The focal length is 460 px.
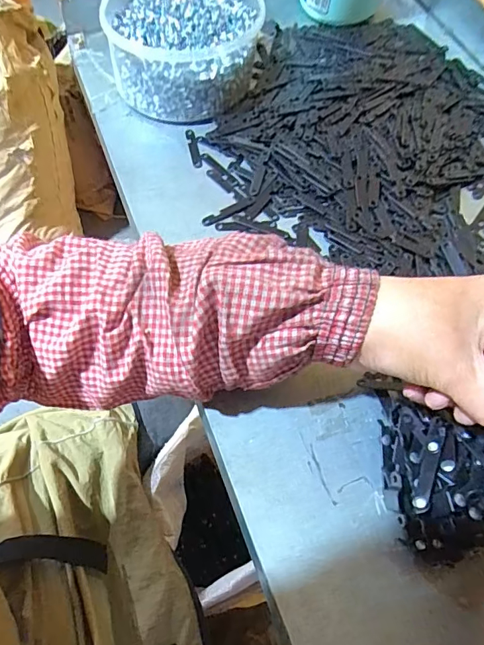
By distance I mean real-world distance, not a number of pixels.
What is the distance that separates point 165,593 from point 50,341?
0.33m

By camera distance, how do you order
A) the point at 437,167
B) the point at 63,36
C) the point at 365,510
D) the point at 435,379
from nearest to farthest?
1. the point at 435,379
2. the point at 365,510
3. the point at 437,167
4. the point at 63,36

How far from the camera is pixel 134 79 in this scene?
1.519 feet

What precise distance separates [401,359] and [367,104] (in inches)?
13.10

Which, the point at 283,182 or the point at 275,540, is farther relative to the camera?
the point at 283,182

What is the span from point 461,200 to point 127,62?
0.33 meters

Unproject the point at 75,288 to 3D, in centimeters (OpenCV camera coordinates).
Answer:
(-10.2, -1.8, 27.1)

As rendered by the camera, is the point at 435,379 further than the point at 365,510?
No

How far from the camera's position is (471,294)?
26.1 cm

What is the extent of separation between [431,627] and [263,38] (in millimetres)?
583

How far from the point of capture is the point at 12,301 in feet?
0.89

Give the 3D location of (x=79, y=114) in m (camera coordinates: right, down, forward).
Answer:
(-0.499, -0.604, 1.424)

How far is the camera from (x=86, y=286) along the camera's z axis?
274 millimetres

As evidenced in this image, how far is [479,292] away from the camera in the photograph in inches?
10.30

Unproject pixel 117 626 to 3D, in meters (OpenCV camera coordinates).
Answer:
(-0.137, 0.337, 0.444)

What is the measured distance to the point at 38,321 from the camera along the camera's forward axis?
26.8cm

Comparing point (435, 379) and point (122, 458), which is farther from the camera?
point (122, 458)

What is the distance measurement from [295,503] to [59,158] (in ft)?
3.79

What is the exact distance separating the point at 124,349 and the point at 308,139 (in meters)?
0.29

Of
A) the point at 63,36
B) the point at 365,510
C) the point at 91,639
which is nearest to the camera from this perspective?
the point at 365,510

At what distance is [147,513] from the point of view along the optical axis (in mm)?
476

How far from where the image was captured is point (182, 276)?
27.4 centimetres

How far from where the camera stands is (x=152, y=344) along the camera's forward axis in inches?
10.70
